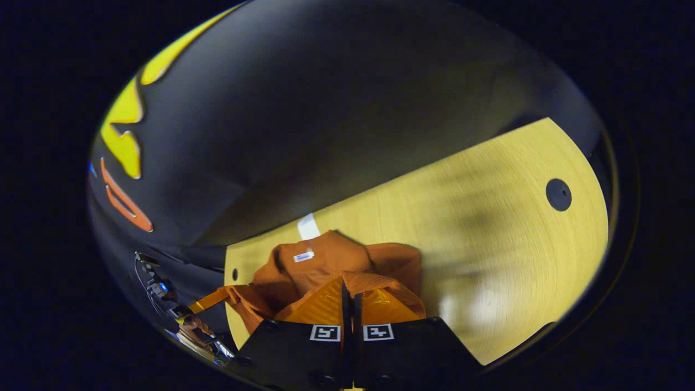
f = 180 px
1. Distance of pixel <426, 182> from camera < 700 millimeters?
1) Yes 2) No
1) Yes
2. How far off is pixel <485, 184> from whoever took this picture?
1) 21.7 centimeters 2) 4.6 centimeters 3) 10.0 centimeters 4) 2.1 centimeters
1) 21.7 centimeters
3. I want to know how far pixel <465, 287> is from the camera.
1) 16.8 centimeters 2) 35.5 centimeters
1) 16.8 centimeters
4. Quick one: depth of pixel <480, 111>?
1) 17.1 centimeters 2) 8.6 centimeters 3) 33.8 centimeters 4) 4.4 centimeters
1) 17.1 centimeters
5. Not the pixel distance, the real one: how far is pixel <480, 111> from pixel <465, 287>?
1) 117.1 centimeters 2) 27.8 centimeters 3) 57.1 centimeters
2) 27.8 centimeters
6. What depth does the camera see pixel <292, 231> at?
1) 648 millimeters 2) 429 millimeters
2) 429 millimeters
